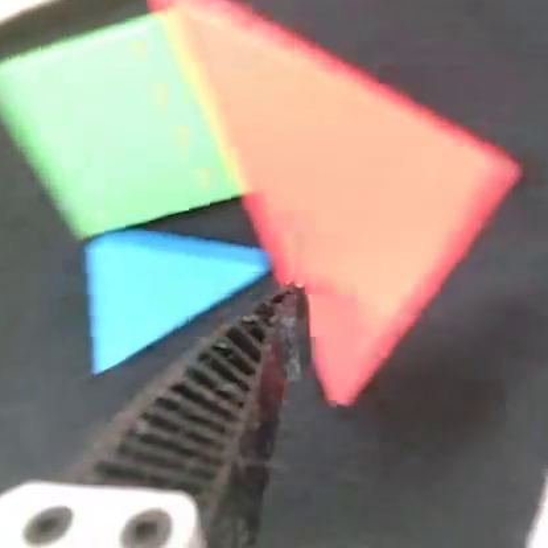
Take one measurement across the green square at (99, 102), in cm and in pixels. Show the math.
Physical size ≈ 3.8 cm
Endpoints: (77, 36), (141, 222)
Size in pixels = √((141 − 77)² + (222 − 36)²) = 197 px
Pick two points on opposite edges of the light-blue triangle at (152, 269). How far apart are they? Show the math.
Physical size ≈ 2.4 cm
Endpoints: (130, 230), (185, 324)
Size in pixels = √((185 − 130)² + (324 − 230)²) = 109 px
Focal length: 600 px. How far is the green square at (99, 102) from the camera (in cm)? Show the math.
Distance = focal length × physical size ÷ size in pixels = 600 × 3.8 ÷ 197 = 11.6 cm
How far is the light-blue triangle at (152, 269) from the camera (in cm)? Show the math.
Distance = focal length × physical size ÷ size in pixels = 600 × 2.4 ÷ 109 = 13.2 cm
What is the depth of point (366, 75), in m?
0.12
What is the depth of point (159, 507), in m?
0.07
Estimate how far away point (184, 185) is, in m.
0.12
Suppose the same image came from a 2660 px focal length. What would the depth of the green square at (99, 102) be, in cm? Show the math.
Distance = focal length × physical size ÷ size in pixels = 2660 × 3.8 ÷ 197 = 51.3 cm
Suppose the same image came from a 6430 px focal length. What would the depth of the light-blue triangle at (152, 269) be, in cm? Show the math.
Distance = focal length × physical size ÷ size in pixels = 6430 × 2.4 ÷ 109 = 141.6 cm
